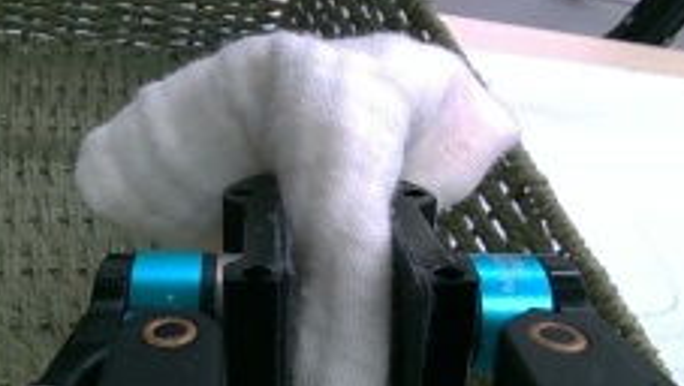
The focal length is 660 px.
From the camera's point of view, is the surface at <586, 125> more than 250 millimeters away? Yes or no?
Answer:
yes
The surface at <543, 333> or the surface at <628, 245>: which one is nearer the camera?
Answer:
surface at <543, 333>
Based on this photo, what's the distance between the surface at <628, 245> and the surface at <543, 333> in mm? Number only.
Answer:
388
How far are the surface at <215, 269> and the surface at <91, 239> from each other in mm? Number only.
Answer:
199
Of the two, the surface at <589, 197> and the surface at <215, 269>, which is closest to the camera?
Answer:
surface at <215, 269>
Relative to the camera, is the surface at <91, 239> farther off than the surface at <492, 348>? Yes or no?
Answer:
yes
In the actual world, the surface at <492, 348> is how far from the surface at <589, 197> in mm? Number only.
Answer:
393
